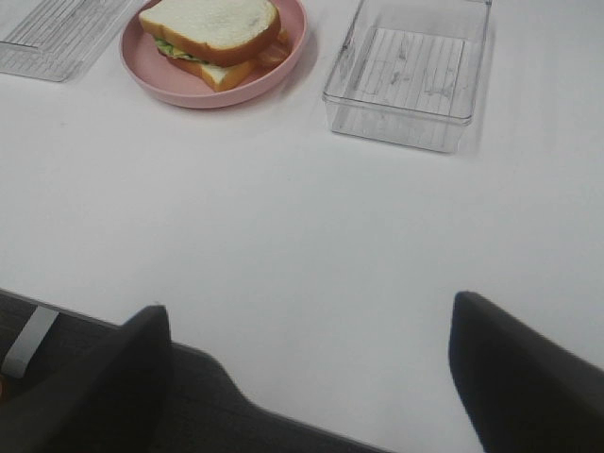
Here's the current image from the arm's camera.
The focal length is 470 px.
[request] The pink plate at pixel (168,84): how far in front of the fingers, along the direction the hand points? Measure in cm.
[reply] 41.7 cm
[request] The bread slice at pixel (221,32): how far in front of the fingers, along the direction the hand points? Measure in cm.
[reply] 40.6 cm
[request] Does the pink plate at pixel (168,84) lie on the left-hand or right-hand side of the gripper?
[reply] left
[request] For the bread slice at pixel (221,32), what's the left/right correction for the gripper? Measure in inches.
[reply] 2.8 in left
